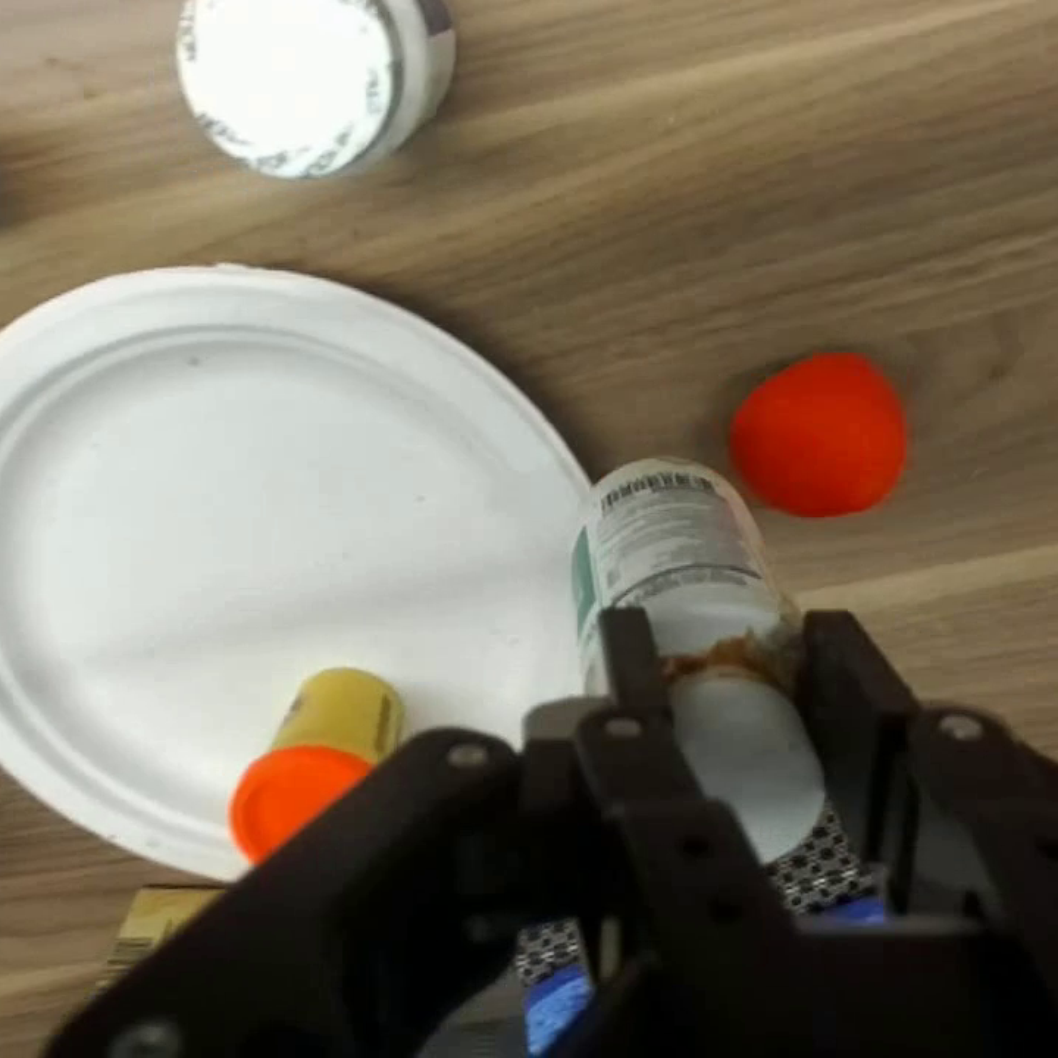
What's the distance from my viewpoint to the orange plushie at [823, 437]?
approx. 27.8 cm
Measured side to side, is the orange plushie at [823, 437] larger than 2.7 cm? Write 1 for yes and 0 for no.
1
